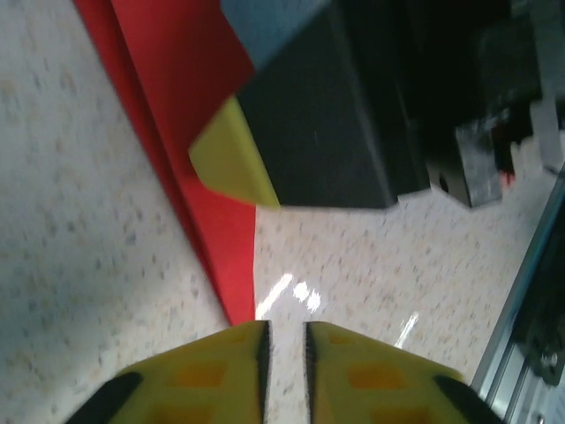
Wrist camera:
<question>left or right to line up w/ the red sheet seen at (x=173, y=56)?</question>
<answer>Hmm, left.</answer>
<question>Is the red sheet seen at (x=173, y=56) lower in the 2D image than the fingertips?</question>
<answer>No.</answer>
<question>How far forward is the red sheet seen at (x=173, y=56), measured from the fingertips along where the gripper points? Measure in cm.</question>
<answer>Still 9.3 centimetres.</answer>
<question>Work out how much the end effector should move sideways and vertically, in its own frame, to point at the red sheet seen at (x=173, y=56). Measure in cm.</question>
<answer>Shift 5.0 centimetres to the left and 6.5 centimetres up.</answer>
